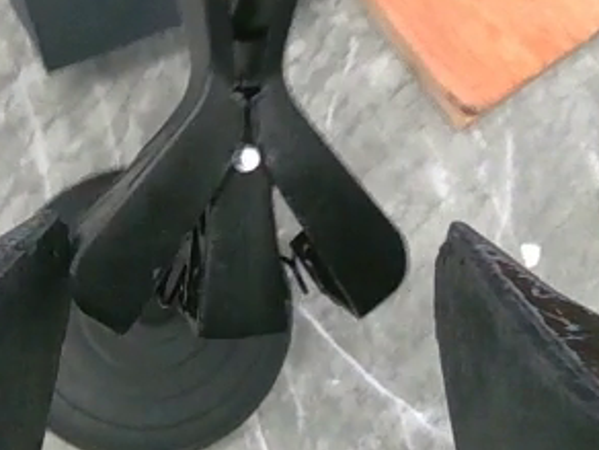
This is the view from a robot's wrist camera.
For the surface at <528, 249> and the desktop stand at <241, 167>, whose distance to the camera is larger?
the surface at <528, 249>
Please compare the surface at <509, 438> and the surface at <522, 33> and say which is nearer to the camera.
the surface at <509, 438>
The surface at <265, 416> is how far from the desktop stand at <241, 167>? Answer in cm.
21.8 centimeters
